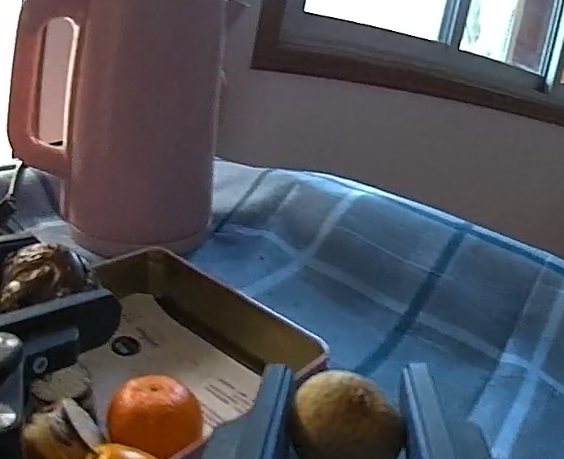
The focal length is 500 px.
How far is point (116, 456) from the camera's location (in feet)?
0.57

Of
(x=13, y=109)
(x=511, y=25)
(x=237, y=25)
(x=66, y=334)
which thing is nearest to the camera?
(x=66, y=334)

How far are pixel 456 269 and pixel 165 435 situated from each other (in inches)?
10.70

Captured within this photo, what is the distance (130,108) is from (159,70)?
0.121 ft

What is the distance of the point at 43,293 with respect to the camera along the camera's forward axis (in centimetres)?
14.1

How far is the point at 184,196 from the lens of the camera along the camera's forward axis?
0.41 m

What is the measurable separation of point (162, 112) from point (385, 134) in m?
1.08

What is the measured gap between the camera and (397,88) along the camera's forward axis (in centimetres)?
131.5

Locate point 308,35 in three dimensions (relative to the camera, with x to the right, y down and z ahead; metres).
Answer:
(0.060, -0.498, 1.213)

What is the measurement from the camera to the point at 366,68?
4.104ft

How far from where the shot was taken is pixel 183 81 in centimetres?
37.4

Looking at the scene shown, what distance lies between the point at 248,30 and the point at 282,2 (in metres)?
0.11

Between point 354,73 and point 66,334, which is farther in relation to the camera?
point 354,73

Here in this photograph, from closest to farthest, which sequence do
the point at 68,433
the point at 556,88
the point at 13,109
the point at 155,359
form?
the point at 68,433 < the point at 155,359 < the point at 13,109 < the point at 556,88

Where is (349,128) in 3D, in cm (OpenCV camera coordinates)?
(17.9, -27.3, 131.7)

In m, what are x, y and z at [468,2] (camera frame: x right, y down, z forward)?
(0.553, -0.710, 1.344)

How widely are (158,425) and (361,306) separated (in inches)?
8.21

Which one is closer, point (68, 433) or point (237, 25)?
point (68, 433)

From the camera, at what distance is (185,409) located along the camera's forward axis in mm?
213

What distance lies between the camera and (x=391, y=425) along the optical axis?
0.10m

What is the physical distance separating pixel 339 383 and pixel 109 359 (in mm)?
214

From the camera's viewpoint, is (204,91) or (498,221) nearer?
(204,91)

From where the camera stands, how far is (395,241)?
41.2 centimetres
